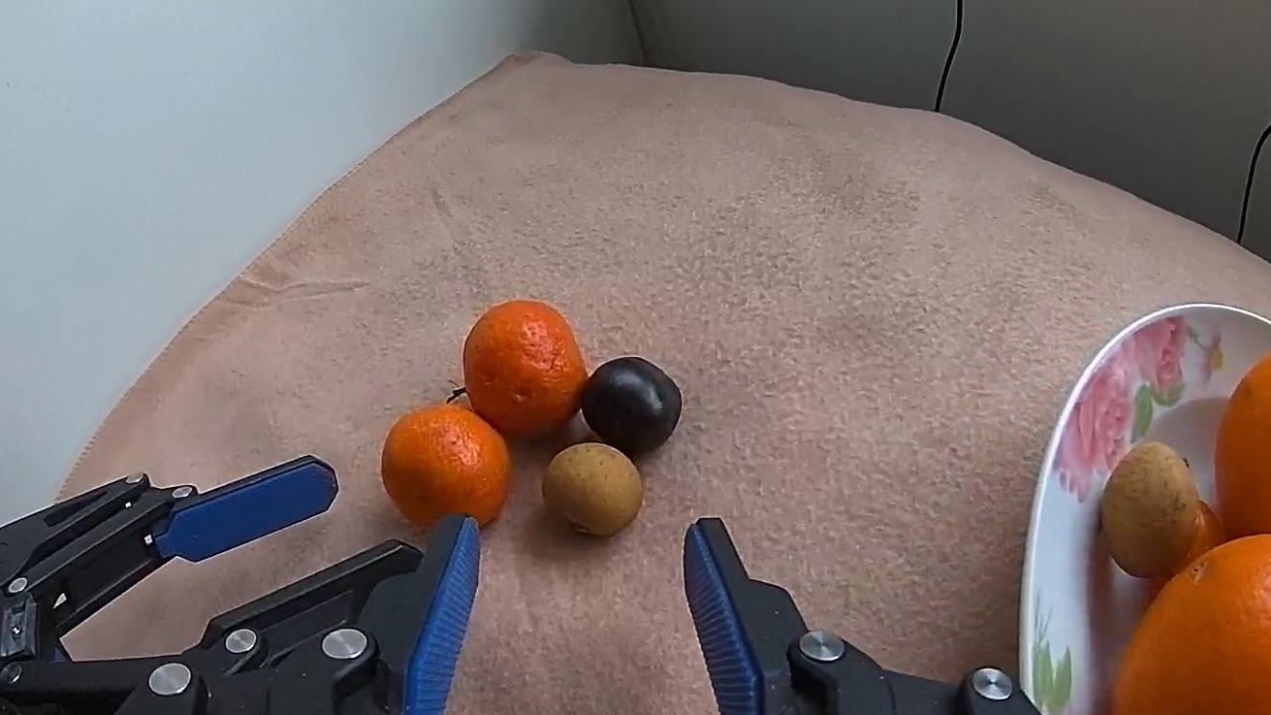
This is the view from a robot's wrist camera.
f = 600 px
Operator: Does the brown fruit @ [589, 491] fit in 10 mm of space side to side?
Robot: nope
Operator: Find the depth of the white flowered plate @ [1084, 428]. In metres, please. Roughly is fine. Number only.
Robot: 0.10
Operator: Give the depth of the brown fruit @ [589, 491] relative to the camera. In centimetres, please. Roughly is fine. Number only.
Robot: 15
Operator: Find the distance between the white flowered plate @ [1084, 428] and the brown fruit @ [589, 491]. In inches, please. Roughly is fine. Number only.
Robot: 5
